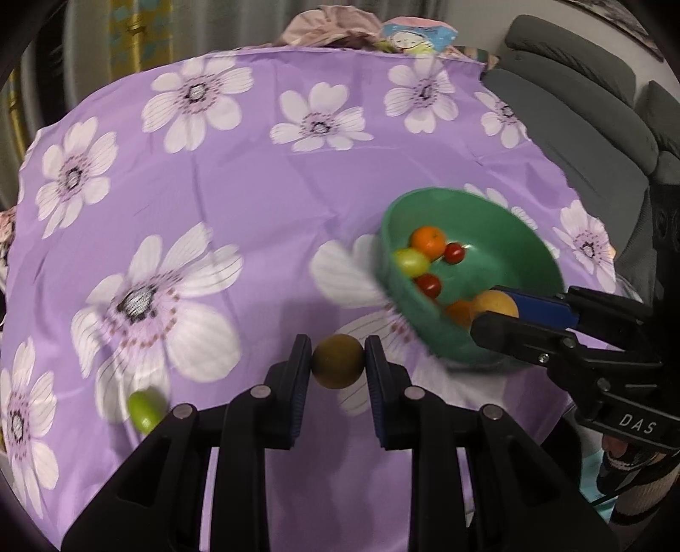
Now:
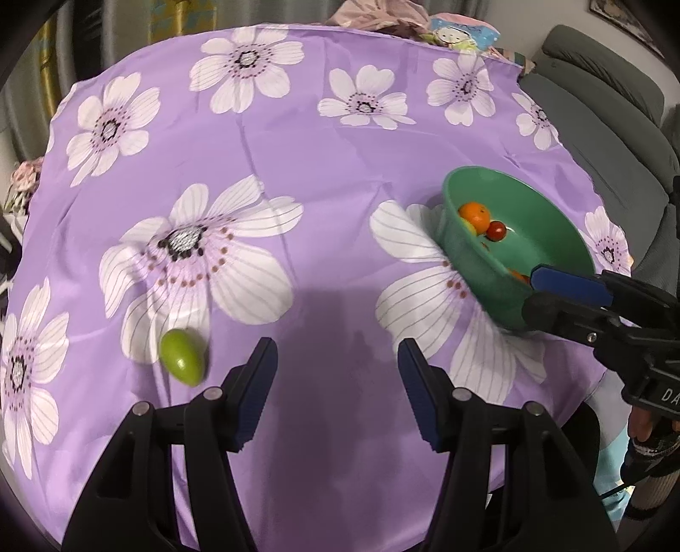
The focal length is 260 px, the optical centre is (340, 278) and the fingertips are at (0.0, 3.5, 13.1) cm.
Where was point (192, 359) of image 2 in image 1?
[153, 418]
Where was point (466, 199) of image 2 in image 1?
[417, 224]
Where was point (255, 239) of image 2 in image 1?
[200, 297]
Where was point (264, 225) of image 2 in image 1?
[207, 283]
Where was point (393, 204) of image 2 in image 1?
[334, 245]
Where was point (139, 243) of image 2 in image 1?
[102, 305]
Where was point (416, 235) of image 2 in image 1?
[357, 277]
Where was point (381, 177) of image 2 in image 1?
[327, 211]
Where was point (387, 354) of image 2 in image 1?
[332, 405]
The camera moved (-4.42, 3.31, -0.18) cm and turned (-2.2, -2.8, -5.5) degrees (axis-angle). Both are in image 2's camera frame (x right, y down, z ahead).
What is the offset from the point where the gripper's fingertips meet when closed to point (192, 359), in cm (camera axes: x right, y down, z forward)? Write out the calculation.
Same point in image 1: (153, 418)
Lens distortion: too large to triangulate
Depth by eye ≈ 15.5 cm
Right of the camera ≈ -10.4 cm
Down from the camera ≈ 5.7 cm
Offset = (right, down, depth) - fingertips = (-10.4, 5.7, 15.5) - (0.0, 3.5, 13.1) = (-10.4, 2.2, 2.4) cm
Would the fingertips close on that exact spot? no
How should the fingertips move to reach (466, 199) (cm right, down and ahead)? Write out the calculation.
Same point in image 1: (417, 224)
Lens distortion: too large to triangulate
Depth by eye ≈ 27.6 cm
Right of the camera ≈ 15.1 cm
Down from the camera ≈ -9.4 cm
Offset = (right, down, depth) - fingertips = (15.1, -9.4, 27.6) - (0.0, 3.5, 13.1) = (15.1, -12.9, 14.5) cm
Would the fingertips close on that exact spot? no
